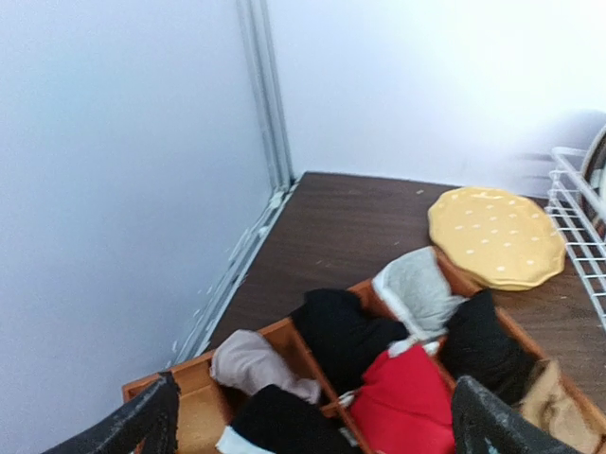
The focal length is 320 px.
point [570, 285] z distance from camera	31.0 cm
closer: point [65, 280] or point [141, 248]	point [65, 280]
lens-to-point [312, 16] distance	39.5 cm
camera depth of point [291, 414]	19.1 cm
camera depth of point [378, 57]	41.1 cm
